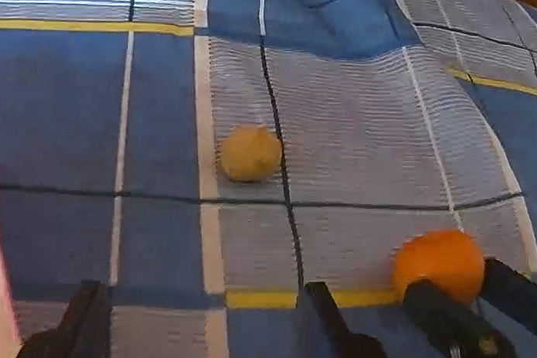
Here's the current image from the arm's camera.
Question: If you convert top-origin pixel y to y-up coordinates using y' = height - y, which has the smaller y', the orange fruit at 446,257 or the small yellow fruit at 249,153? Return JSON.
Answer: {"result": "the orange fruit"}

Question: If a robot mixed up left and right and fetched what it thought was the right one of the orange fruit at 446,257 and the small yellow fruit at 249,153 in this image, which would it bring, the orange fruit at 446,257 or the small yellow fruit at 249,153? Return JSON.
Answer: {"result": "the small yellow fruit"}

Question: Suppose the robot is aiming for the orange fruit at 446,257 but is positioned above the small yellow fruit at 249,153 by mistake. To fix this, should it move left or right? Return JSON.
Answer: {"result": "right"}

